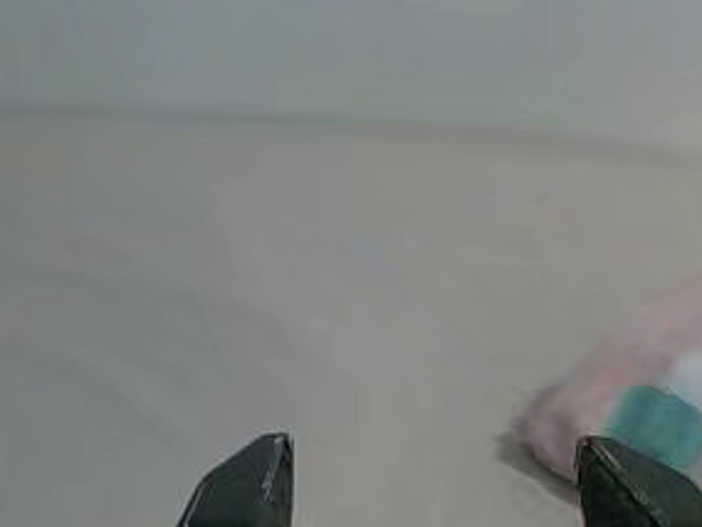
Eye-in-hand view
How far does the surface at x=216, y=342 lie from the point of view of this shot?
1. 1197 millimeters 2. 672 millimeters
2
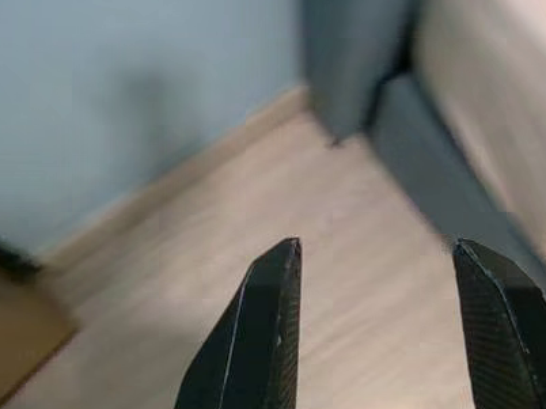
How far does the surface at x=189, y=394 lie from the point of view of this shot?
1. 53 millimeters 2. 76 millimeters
2
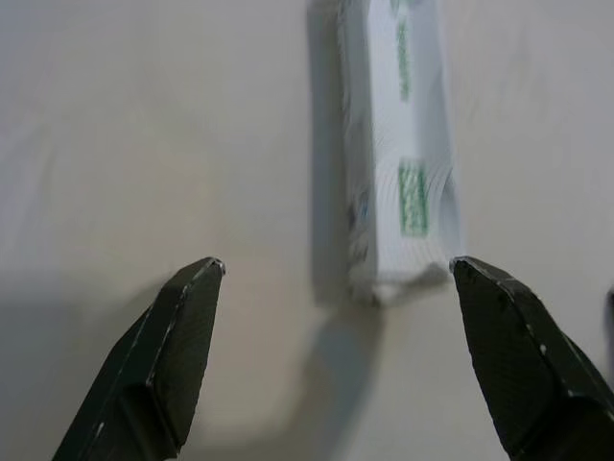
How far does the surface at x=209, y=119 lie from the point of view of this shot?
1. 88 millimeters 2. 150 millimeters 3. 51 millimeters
2
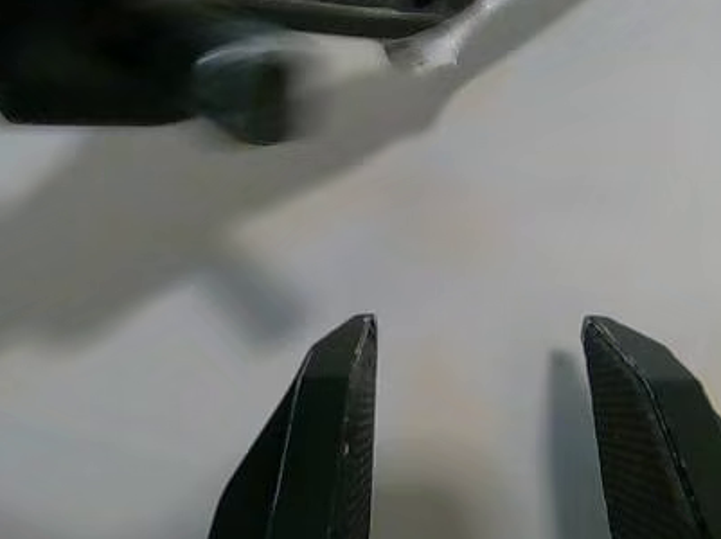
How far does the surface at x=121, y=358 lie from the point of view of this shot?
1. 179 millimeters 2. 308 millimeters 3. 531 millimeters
1
